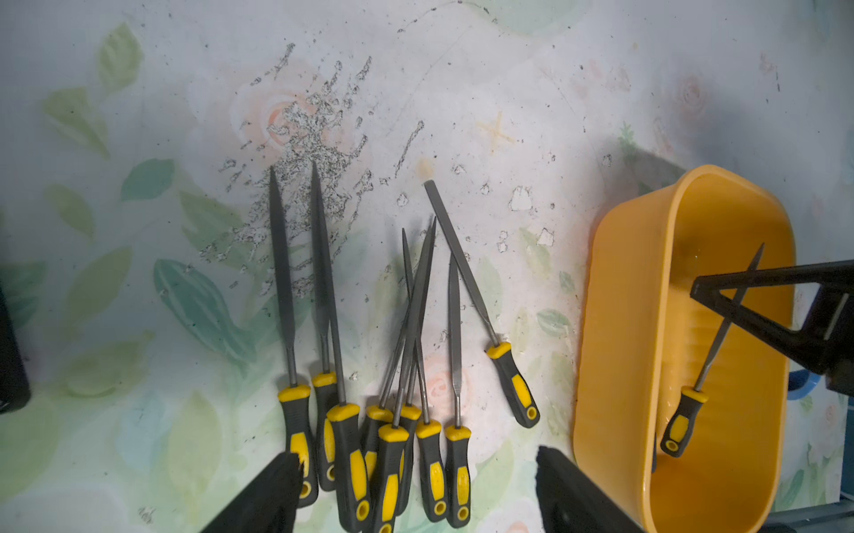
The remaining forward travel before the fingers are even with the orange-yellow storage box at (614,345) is 10.5 cm.
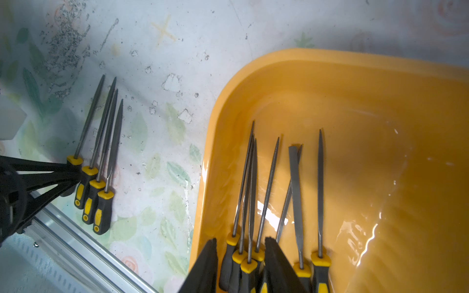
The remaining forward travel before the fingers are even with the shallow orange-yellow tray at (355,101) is 7.8 cm.
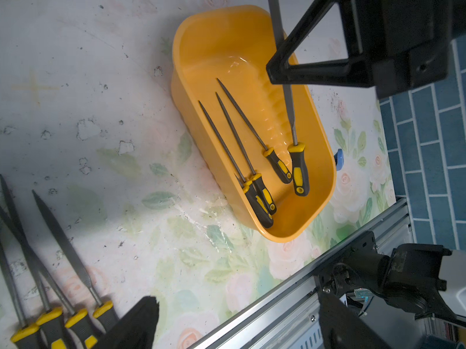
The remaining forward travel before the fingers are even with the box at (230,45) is 24.2 cm.
